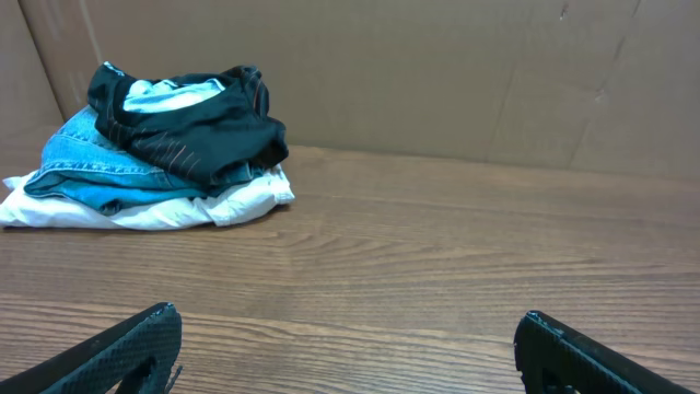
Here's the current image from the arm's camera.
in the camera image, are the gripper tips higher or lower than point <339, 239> Lower
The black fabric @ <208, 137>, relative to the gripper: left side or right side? Left
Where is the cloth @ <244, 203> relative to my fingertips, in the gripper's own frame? Left: 4.7 in; down: 4.1 in; forward: 10.9 in
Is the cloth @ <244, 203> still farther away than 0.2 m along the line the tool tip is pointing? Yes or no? Yes
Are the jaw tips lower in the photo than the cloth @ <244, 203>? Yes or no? Yes
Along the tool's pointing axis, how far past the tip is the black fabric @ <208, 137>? 11.8 in
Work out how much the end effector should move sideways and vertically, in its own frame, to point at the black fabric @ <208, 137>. Left: 6.1 in; down: 1.4 in
